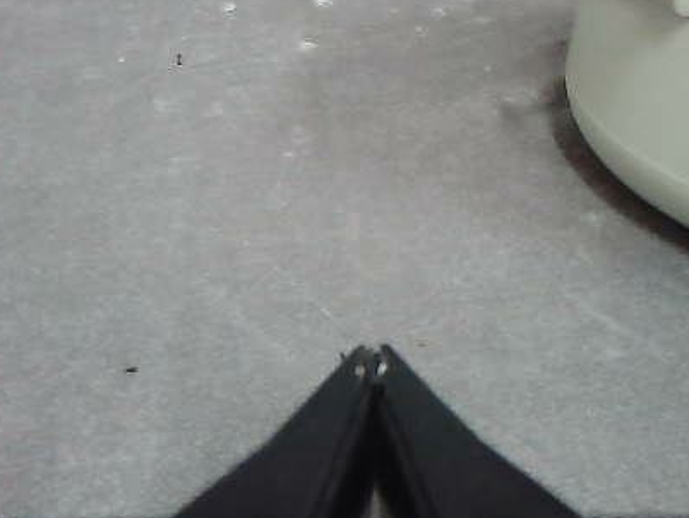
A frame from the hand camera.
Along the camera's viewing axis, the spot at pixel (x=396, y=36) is 0.48 m out.
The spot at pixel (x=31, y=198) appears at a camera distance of 0.35 m.
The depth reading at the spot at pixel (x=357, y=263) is 0.31 m.
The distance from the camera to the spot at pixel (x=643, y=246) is 0.32 m.
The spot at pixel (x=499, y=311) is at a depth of 0.29 m.
